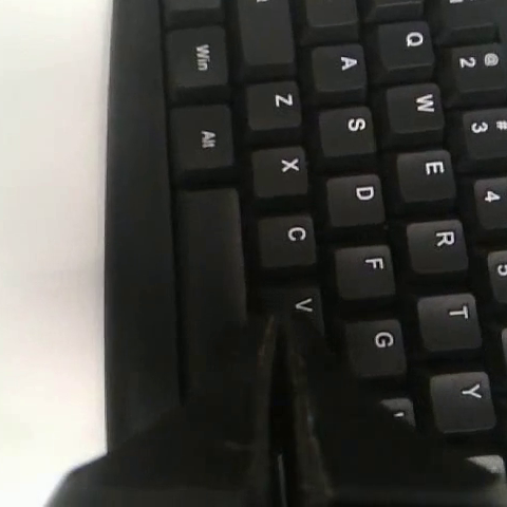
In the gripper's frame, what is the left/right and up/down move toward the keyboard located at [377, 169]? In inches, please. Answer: 1.1 in right and 1.6 in up.
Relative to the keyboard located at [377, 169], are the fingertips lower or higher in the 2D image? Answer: Lower.
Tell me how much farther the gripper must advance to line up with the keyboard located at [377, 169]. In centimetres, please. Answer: 3.5 cm.
